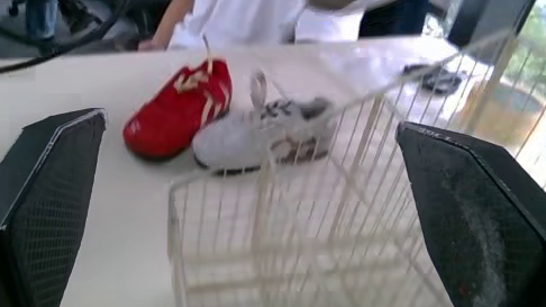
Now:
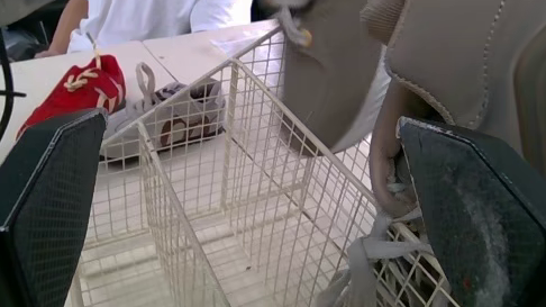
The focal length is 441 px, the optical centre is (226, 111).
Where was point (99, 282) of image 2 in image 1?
[196, 300]
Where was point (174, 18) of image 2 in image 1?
[279, 24]
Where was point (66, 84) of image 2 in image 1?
[176, 85]
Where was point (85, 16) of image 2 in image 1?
[190, 11]
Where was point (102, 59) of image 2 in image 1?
[214, 62]
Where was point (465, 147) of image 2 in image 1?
on the gripper
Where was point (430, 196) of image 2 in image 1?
on the gripper
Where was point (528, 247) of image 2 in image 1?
on the gripper
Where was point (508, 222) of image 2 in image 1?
on the gripper
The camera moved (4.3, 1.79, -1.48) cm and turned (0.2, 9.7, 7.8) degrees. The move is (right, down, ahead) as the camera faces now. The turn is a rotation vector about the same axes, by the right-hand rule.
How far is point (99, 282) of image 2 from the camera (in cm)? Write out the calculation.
In image 1: (196, 300)
Lens distortion: small
Corrected for the turn = (196, 300) rotated by (-0.2, -9.7, -7.8) degrees = (147, 313)
Disparity in x = 147 − 99 = 48 px
Pixels from centre = 147 − 226 = -79 px
Depth = (focal length × move right − pixels from centre × move ahead) / disparity = (441 × 4.3 − (-79) × (-1.48)) / 48 = (1896.3 − 116.92) / 48 = 1779.38 / 48 = 37.1 cm
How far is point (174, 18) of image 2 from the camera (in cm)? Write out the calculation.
In image 1: (279, 24)
Lens distortion: small
Corrected for the turn = (279, 24) rotated by (-0.2, -9.7, -7.8) degrees = (192, 25)
Disparity in x = 192 − 174 = 18 px
Pixels from centre = 192 − 226 = -34 px
Depth = (focal length × move right − pixels from centre × move ahead) / disparity = (441 × 4.3 − (-34) × (-1.48)) / 18 = (1896.3 − 50.32) / 18 = 1845.98 / 18 = 102.6 cm
